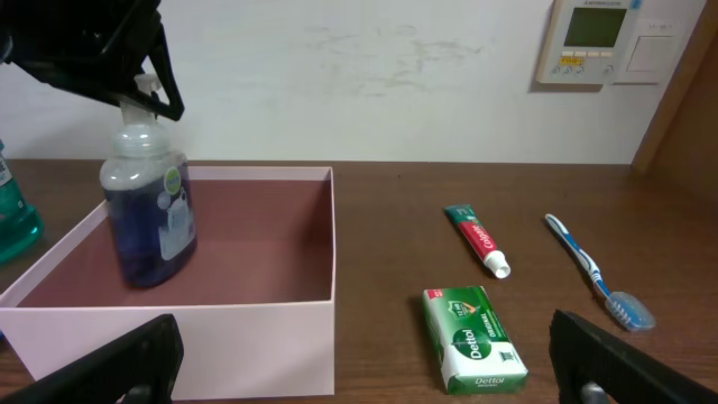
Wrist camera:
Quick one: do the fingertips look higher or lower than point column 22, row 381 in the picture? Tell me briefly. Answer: In the picture, the fingertips appear higher than point column 22, row 381.
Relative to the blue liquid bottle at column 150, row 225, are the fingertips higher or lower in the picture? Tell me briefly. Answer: In the picture, the fingertips appear lower than the blue liquid bottle at column 150, row 225.
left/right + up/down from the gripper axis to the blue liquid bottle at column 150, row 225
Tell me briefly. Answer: Move the gripper 16.8 centimetres left and 6.9 centimetres down.
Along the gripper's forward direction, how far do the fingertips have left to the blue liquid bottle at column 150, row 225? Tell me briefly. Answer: Approx. 18.7 centimetres.
